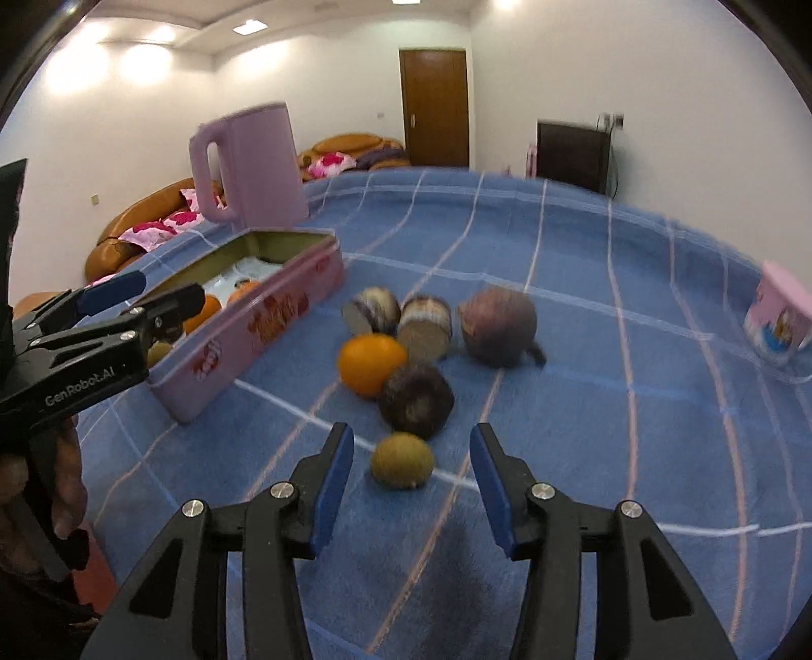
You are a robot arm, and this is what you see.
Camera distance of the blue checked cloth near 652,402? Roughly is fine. Looks like 0.15 m.
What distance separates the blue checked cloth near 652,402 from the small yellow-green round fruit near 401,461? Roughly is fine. Around 0.16 m, point to point.
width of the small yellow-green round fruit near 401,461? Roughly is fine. 0.03 m
